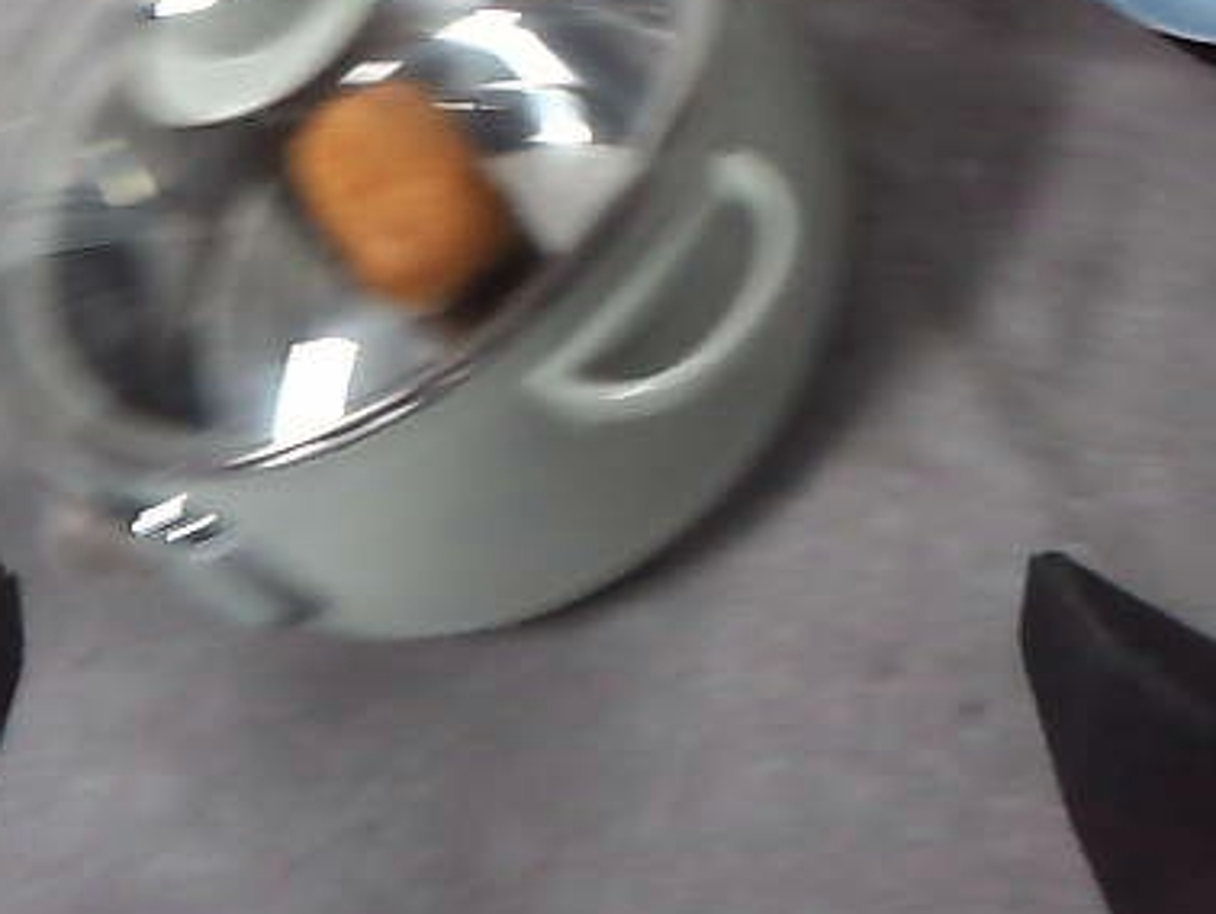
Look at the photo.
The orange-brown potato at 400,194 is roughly 5.1 cm across.
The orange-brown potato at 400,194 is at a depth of 42.6 cm.
